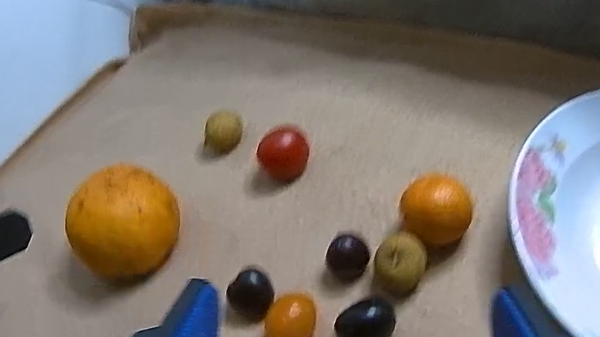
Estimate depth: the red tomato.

I'd say 0.270 m.

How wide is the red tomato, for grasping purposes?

Something like 0.031 m.

